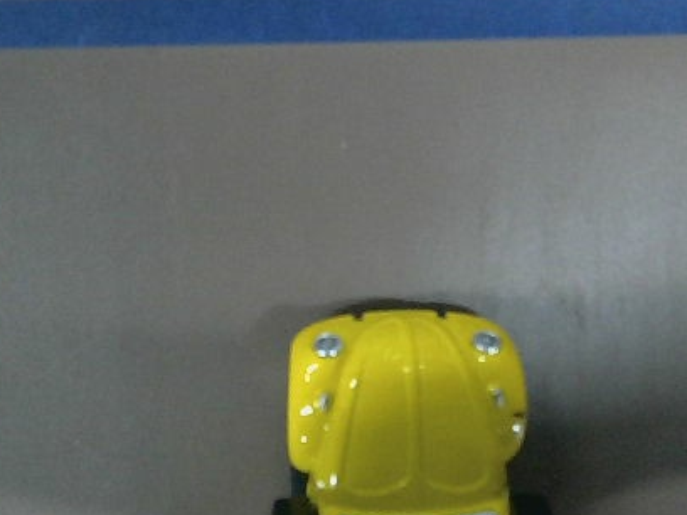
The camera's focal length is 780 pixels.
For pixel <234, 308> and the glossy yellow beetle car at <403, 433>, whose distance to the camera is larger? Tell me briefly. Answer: Pixel <234, 308> sits farther back.
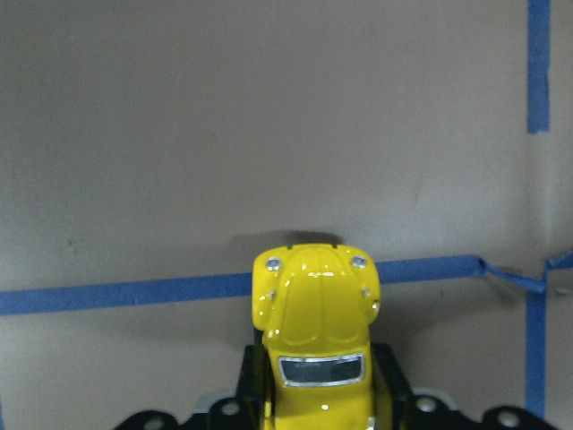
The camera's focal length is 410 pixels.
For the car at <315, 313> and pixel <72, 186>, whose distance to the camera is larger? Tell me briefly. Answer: Pixel <72, 186> sits farther back.
